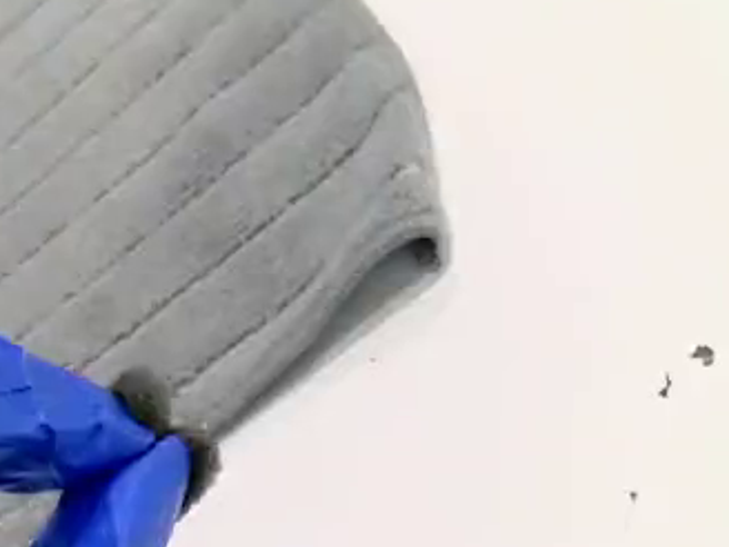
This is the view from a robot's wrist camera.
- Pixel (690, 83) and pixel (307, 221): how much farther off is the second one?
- 3.0 cm
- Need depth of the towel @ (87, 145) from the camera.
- 27.4 cm
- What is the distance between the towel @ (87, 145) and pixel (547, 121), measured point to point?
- 12.9 cm
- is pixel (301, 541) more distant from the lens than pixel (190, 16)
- no
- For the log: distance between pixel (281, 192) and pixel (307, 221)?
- 1.2 cm
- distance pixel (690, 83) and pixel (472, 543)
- 9.5 cm
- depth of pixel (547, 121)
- 21.1 cm
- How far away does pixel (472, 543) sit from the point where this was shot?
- 18.8 cm
